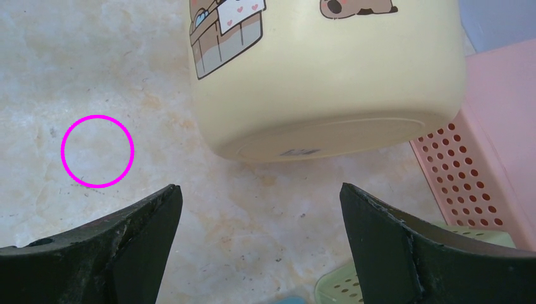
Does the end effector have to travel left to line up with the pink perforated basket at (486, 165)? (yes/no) No
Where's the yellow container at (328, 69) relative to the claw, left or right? Right
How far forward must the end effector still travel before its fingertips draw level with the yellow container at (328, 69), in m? About 0.037 metres
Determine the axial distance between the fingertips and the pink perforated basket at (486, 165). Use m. About 0.104 metres
